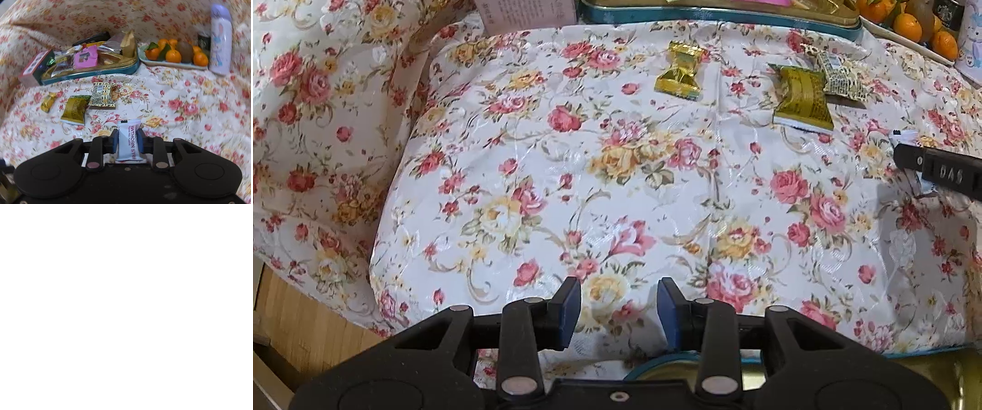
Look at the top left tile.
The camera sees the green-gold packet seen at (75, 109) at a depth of 7 inches.
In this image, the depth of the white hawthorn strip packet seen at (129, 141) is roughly 5 inches.
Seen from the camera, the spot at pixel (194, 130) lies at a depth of 6 inches.
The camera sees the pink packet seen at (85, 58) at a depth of 11 inches.
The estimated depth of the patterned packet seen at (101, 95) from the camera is 8 inches.
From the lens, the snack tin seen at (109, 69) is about 10 inches away.
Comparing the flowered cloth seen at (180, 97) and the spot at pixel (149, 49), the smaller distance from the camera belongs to the flowered cloth seen at (180, 97).
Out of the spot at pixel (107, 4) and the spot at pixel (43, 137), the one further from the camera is the spot at pixel (107, 4).
